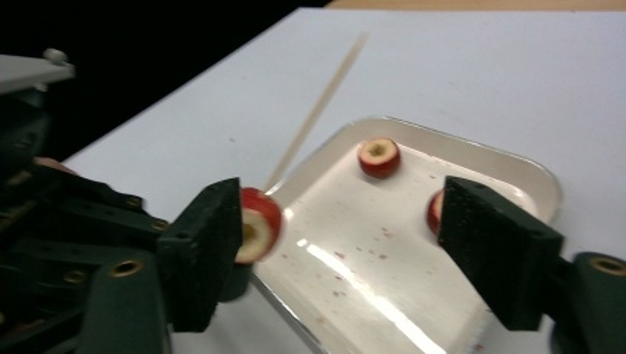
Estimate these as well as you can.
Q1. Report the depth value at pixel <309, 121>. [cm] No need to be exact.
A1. approximately 31 cm

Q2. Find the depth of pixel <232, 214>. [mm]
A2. approximately 88 mm

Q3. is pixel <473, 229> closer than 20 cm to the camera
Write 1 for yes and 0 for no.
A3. 1

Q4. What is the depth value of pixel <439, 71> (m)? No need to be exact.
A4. approximately 0.30 m

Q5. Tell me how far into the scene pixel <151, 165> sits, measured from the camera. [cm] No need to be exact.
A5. approximately 35 cm

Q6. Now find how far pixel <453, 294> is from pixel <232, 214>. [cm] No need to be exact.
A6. approximately 13 cm

